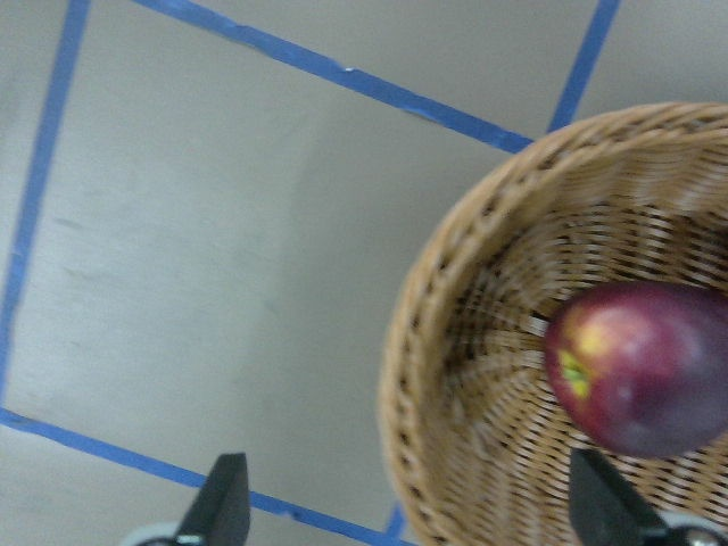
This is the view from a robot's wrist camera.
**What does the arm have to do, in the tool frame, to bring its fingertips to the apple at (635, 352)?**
9.5 cm to the right, 2.1 cm up and 5.3 cm forward.

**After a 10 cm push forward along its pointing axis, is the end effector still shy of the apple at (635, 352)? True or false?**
False.

